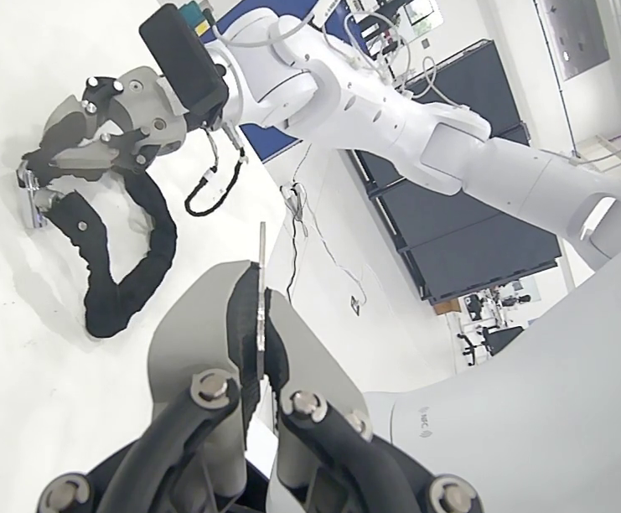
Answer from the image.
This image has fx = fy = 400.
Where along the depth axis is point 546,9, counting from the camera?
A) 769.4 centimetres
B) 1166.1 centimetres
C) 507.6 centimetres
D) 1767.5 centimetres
C
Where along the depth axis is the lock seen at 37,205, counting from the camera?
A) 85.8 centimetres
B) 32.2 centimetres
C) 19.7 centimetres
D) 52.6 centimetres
B
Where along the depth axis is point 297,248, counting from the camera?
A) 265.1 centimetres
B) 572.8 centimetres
A
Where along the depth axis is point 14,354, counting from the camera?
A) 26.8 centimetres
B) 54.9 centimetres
A
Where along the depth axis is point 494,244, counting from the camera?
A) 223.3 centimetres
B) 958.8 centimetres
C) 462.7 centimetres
C
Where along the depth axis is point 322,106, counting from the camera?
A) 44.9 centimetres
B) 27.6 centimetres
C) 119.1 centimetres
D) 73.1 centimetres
A
